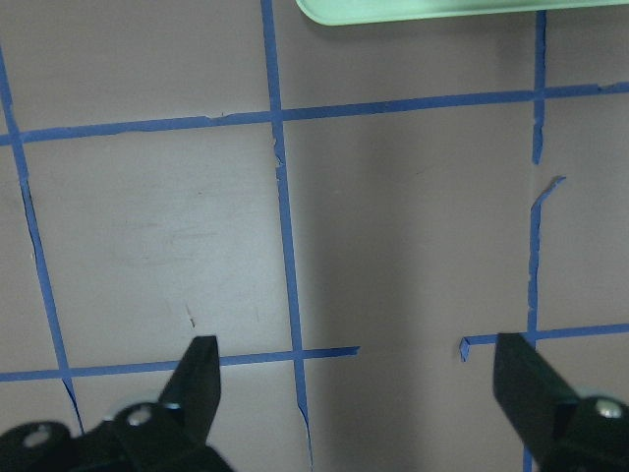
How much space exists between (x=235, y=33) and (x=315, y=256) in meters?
0.212

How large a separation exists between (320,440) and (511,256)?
27.7 cm

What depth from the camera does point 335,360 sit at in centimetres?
47.3

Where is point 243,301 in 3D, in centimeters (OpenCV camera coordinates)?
(-7.8, 6.6, 45.4)

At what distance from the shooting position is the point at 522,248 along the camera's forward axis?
44.9 centimetres

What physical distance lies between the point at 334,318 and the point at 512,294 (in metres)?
0.180

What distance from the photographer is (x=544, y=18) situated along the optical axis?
0.399 m

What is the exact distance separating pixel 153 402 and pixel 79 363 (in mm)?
424

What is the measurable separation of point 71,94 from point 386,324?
1.188 ft

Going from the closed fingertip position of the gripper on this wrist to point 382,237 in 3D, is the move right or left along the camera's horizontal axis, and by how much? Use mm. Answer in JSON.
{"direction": "right", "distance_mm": 47}

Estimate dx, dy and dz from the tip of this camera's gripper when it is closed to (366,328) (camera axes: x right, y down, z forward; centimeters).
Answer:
(3.3, 5.7, 30.6)

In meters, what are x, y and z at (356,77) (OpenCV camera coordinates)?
(0.030, -0.140, 0.408)

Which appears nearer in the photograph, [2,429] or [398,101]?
[398,101]

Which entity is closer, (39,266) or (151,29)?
(151,29)

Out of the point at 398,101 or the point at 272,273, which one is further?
the point at 272,273

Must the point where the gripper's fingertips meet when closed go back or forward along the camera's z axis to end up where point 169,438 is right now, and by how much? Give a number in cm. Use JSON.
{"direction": "back", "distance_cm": 6.8}

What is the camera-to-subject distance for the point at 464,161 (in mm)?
428

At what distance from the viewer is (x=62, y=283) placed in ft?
1.457

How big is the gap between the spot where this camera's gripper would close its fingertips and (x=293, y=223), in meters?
0.285

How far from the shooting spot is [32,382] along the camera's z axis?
0.471 meters

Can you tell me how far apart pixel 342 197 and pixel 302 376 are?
0.191m

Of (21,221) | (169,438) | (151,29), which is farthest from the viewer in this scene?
(21,221)

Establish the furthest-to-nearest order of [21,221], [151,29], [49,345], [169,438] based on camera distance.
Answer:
[49,345] > [21,221] > [151,29] > [169,438]

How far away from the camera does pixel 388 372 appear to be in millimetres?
477

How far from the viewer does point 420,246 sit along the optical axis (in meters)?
0.446

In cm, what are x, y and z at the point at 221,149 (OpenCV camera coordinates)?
(-9.2, -7.7, 41.8)

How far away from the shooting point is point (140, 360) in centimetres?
46.6
